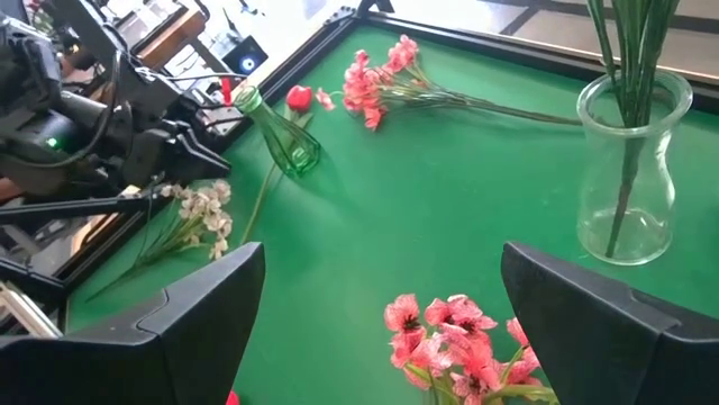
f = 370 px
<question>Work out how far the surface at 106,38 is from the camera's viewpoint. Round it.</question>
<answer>48 cm</answer>
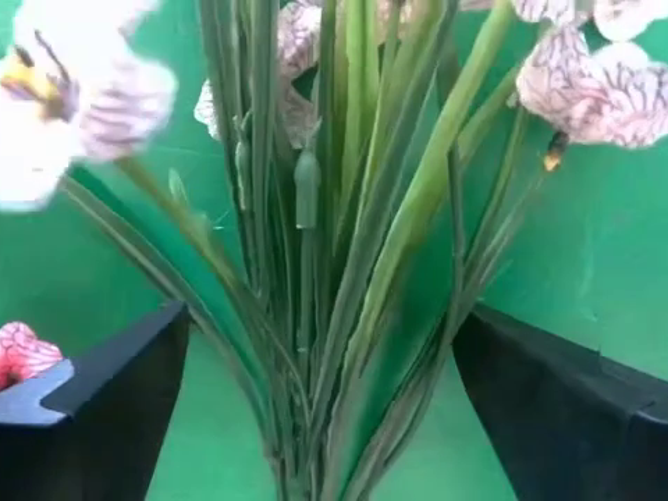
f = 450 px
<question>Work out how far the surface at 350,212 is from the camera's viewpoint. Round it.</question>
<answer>10 cm</answer>
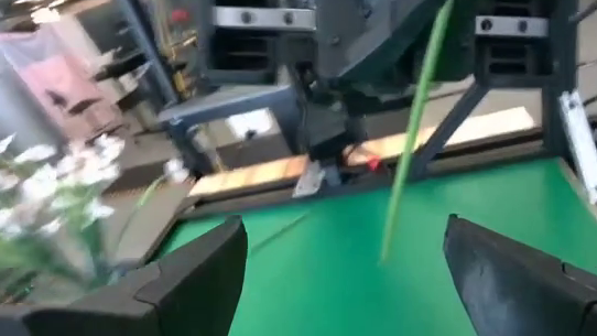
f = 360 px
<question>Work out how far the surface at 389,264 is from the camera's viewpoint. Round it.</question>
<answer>48 cm</answer>
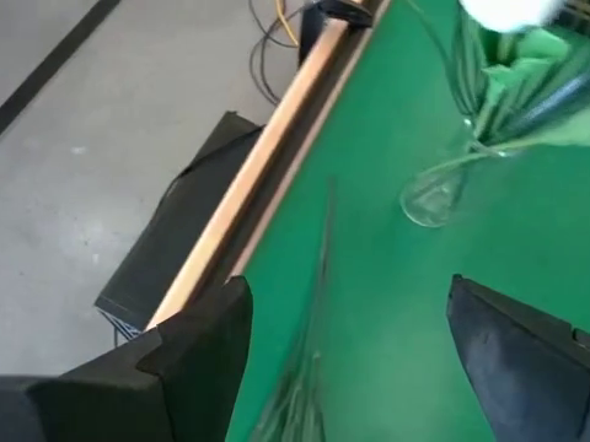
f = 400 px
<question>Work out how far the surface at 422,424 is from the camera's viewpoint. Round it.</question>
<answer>33 cm</answer>
